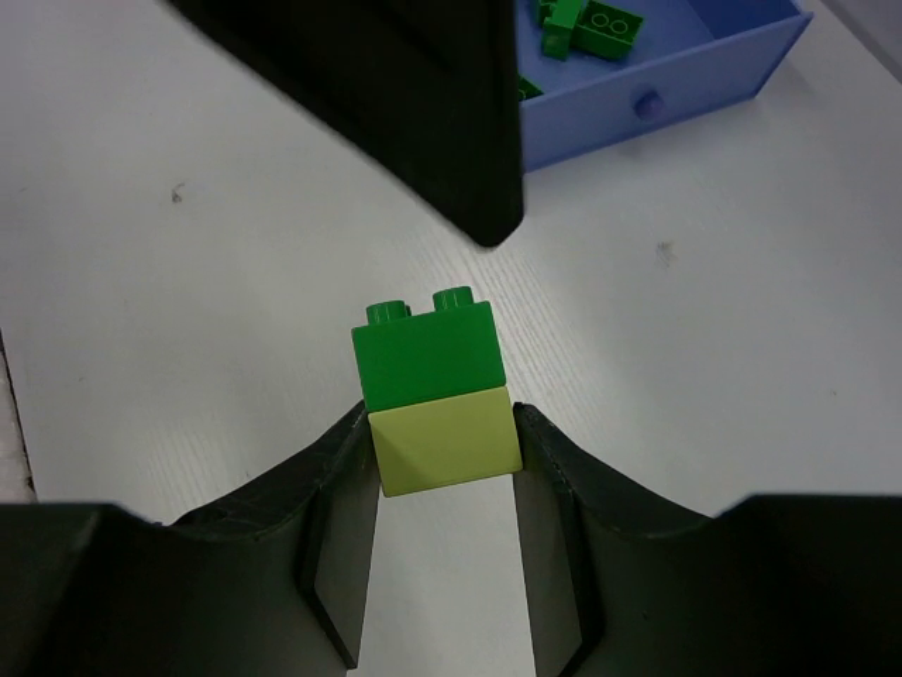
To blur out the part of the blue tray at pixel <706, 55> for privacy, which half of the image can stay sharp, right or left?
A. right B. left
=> B
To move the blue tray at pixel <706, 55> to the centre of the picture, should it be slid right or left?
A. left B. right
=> A
